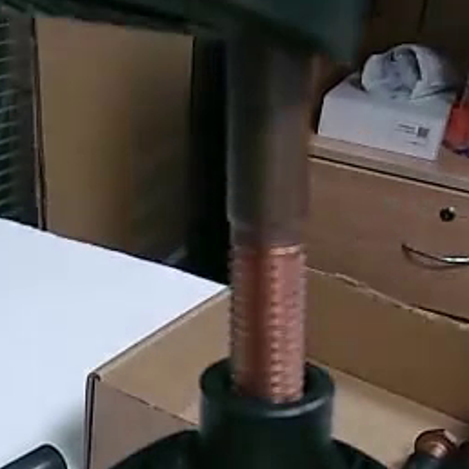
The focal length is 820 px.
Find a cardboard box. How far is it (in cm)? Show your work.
Location: (362, 119)
Edge pixels: (324, 103), (444, 127)
Span in pixels = sqrt((444 - 324)^2 + (127 - 103)^2) = 122 px
Actual span: about 18.0 cm
Depth = focal length * actual span / span in pixels = 820 * 18.0 / 122 = 121.0 cm
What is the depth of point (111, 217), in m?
1.412
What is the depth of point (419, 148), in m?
1.213
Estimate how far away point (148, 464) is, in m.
0.123
